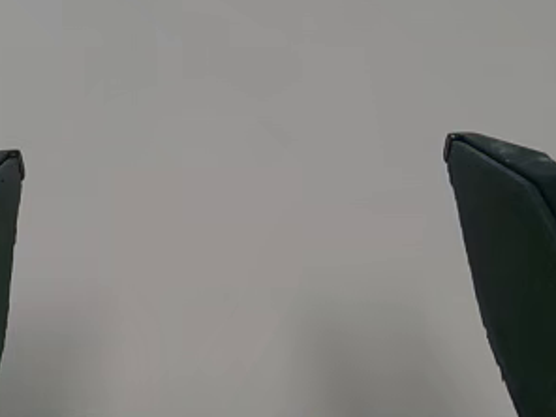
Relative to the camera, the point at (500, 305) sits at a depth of 10.7 centimeters.
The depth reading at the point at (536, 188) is 10.0 centimeters.
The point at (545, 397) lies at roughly 9.5 centimeters from the camera.
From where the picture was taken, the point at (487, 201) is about 11.2 centimeters away.
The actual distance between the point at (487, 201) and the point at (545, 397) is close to 2.9 centimeters.
